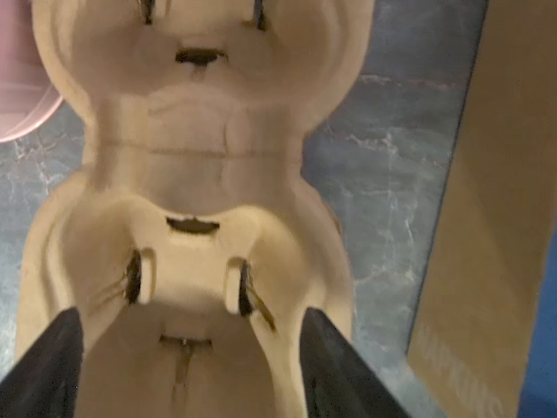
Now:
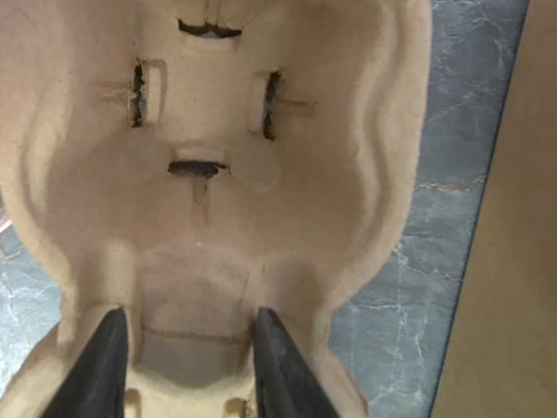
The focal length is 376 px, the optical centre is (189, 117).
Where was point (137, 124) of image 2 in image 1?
[148, 21]
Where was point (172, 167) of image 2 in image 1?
[179, 59]
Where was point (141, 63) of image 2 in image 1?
out of view
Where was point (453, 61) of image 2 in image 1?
out of view
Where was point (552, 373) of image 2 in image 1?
[515, 215]
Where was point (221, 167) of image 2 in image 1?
[220, 54]
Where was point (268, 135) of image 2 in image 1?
[260, 27]
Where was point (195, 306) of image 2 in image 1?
[189, 130]
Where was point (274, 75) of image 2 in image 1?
out of view
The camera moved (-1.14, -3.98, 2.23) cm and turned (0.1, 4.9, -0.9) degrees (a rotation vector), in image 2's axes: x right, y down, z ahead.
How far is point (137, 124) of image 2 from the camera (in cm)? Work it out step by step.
Same point in image 1: (148, 21)
Lens distortion: small, but non-square pixels can throw off triangulation
Depth by eye ≈ 13.1 cm
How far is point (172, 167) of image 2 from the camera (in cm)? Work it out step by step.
Same point in image 1: (179, 59)
Lens distortion: small
Without the rotation = (179, 59) rotated by (-0.1, -4.9, 0.9) degrees = (148, 59)
Disparity in y = 59 - 167 = -108 px
Pixels from centre = 59 - 117 = -58 px
Depth = (focal length · move down - pixels from centre · move ahead) / disparity = (376 · (-3.98) - (-58) · 2.23) / (-108) = (-1496.48 - (-129.34)) / (-108) = -1367.14 / (-108) = 12.7 cm
